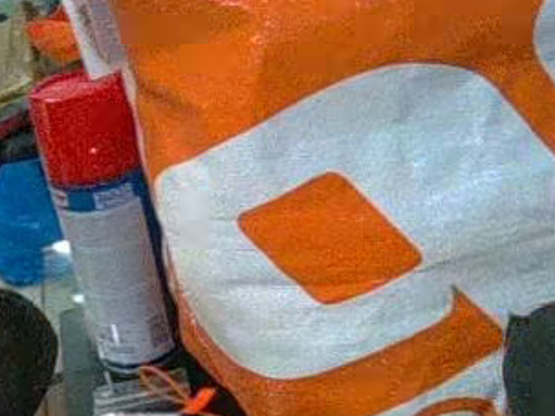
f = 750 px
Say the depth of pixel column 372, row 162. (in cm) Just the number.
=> 29.9
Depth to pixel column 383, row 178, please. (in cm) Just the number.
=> 30.1
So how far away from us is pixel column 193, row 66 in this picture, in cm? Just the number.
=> 29.6
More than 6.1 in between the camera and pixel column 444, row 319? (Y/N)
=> Y
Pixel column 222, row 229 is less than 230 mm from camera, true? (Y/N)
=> N
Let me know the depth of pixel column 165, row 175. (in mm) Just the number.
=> 334
